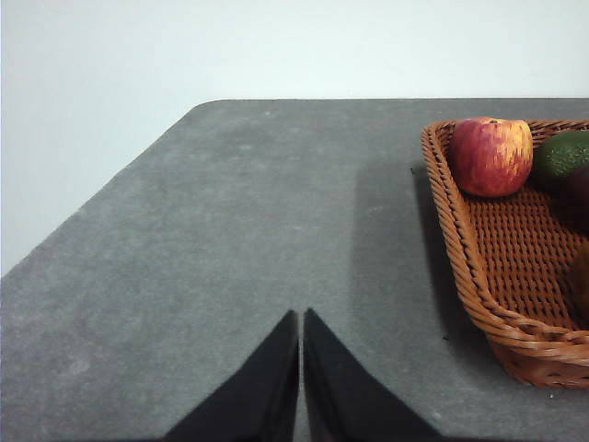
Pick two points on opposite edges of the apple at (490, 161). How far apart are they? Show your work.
Real size ≈ 6.9 cm
Opposite edges: (490, 117), (490, 196)
Size in the image = 196 − 117 = 79 px
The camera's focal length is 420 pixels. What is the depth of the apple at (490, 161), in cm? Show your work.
Distance = focal length × real size ÷ size in the image = 420 × 6.9 ÷ 79 = 36.7 cm
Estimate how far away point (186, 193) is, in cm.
44.0
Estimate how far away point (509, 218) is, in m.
0.356
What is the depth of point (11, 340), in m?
0.277
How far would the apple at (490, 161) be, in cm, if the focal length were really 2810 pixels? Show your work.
Distance = focal length × real size ÷ size in the image = 2810 × 6.9 ÷ 79 = 245.4 cm
